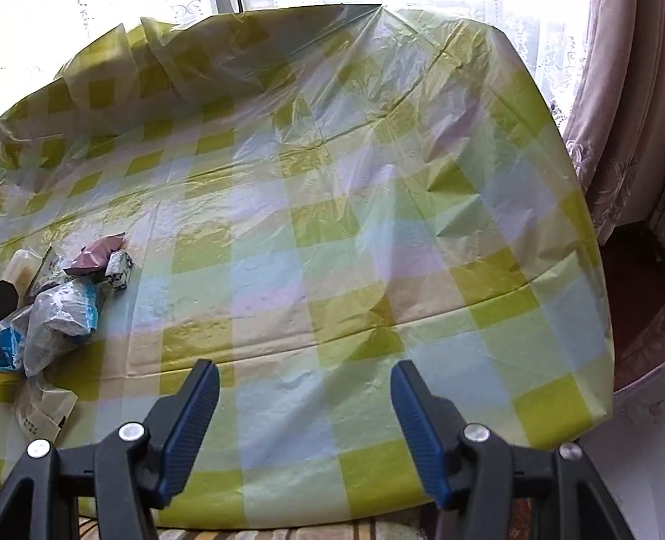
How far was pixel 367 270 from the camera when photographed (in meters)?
0.259

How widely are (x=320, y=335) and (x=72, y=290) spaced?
0.204 meters

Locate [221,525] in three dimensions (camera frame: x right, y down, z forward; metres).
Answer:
(-0.060, 0.144, 0.145)

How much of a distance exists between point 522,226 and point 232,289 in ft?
0.775

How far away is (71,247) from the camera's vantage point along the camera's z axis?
0.315 meters

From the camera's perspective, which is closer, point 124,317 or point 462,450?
point 462,450

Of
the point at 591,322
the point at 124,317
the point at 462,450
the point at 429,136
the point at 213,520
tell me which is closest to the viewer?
the point at 462,450

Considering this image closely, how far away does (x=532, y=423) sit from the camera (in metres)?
0.172

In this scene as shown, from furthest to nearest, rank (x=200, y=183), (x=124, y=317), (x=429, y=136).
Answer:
(x=200, y=183) > (x=429, y=136) > (x=124, y=317)

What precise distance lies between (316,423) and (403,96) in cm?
34.3

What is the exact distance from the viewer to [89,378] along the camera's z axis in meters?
0.207

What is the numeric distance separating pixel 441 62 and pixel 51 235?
1.709ft

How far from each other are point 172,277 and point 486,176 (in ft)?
0.936

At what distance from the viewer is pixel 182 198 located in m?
0.349

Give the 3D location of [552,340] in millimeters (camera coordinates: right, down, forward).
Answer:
(160, 49, 206)

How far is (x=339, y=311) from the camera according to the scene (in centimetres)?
23.7

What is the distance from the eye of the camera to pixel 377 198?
30.8cm

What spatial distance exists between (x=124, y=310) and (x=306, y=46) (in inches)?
18.87

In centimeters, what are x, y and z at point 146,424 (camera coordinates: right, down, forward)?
(-4.8, 4.1, 7.3)

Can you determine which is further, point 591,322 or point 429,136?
point 429,136

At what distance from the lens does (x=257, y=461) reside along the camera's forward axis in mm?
171

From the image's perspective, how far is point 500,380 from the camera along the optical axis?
0.194 meters

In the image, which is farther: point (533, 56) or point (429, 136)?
point (533, 56)
